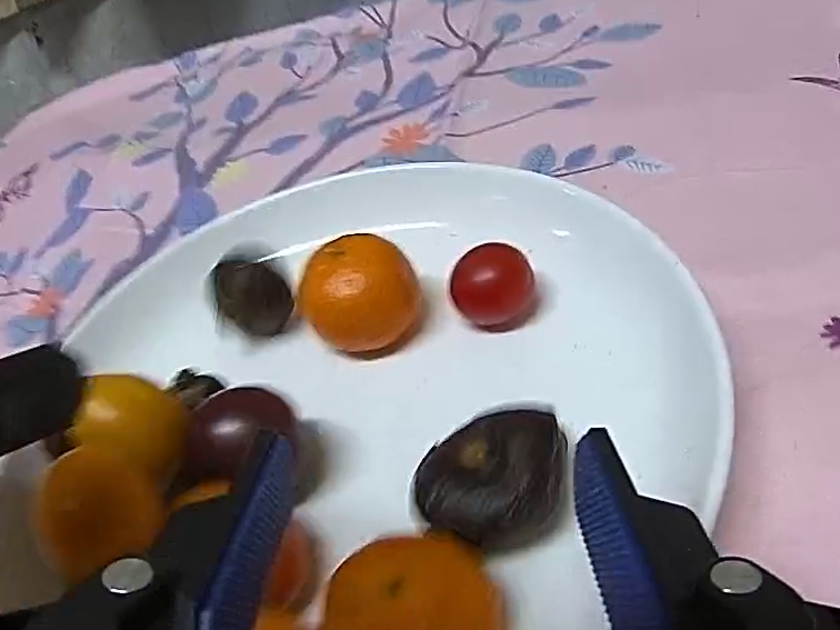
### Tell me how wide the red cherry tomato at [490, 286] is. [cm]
3.1

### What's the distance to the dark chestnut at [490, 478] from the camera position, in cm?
17.3

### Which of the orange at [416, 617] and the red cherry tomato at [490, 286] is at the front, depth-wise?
orange

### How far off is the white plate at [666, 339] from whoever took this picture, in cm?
20.4

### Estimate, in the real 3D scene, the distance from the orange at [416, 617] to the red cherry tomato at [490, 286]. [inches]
5.0

